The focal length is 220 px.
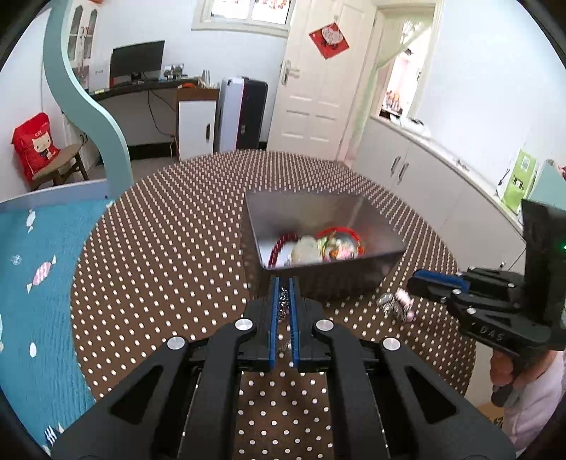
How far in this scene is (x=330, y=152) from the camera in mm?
2338

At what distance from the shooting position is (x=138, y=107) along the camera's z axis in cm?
148.7

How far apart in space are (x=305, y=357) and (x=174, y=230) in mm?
225

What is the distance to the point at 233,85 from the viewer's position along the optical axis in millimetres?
1308

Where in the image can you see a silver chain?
(283, 304)

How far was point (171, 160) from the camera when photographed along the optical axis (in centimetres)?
184.2

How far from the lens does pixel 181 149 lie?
1.393 metres

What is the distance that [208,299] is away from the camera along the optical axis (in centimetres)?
18.3

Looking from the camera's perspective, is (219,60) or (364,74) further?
(364,74)

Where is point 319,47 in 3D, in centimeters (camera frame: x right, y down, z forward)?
(34.2, -169.8, 149.6)

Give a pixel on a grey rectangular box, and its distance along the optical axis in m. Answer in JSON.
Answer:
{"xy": [368, 269], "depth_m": 0.182}

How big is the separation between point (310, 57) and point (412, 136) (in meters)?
1.352

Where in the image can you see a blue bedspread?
[39, 283]

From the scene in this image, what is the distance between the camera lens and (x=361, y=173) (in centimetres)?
131.4

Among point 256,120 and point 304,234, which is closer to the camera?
point 304,234

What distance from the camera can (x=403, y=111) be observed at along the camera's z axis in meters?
4.072

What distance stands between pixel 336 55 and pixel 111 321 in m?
2.379

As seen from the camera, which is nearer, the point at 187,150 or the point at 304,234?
the point at 304,234

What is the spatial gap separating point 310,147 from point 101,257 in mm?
2313

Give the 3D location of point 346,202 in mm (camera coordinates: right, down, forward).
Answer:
(75, -31, 248)
